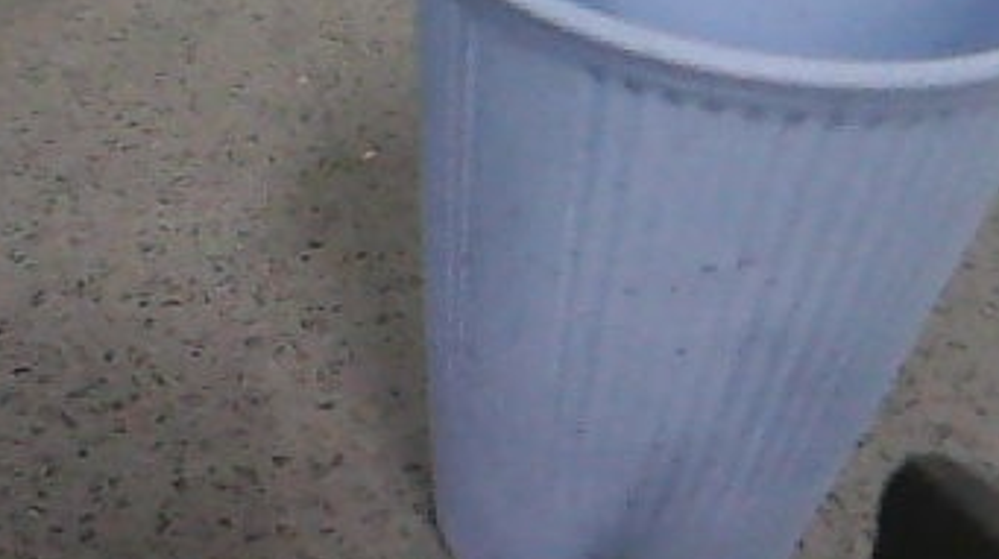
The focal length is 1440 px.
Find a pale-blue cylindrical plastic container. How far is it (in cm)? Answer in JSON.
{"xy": [719, 139], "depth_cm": 14.7}
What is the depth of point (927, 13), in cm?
19.2
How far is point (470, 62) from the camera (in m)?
0.164
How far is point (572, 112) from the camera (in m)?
0.153
